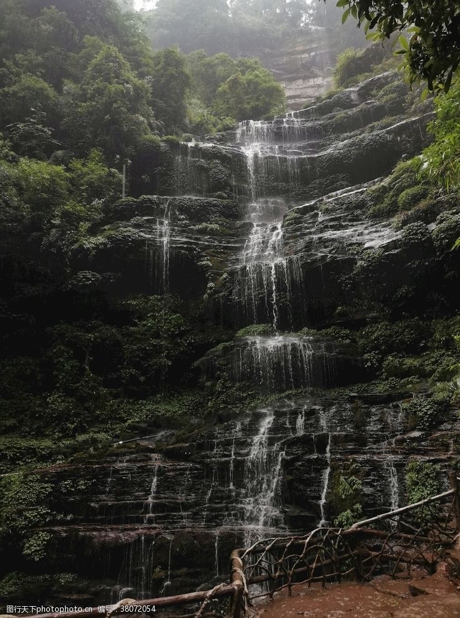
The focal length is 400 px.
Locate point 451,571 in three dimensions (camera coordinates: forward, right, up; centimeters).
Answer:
(445, 248, -294)

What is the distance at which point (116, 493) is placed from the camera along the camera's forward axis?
27.2 feet

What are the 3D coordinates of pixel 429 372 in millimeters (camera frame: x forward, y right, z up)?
(9945, 4996, -1582)

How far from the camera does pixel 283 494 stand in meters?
7.65

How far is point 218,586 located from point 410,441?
549cm

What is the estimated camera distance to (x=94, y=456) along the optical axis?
9375 millimetres

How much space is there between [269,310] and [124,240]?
5807mm

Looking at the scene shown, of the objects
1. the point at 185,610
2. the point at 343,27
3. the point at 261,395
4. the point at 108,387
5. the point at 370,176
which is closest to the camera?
the point at 185,610

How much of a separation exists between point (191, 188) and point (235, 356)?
9.34m

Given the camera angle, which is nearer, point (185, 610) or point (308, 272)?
point (185, 610)

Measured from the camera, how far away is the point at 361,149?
17.5 metres

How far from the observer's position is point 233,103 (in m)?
24.2

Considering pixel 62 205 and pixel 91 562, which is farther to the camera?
pixel 62 205

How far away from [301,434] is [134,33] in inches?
927

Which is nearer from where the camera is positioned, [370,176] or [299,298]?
[299,298]

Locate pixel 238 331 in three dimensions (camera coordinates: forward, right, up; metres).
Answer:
(13.96, 0.29, -0.79)

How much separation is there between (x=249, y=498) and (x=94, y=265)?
10.0 meters

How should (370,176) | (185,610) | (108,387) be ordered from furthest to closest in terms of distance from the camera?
(370,176)
(108,387)
(185,610)

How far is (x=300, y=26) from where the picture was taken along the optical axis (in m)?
39.5

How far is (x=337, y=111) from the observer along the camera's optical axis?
20672mm

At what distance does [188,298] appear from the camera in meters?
15.3

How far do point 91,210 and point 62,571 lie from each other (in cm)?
1191

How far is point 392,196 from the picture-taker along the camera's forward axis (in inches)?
538
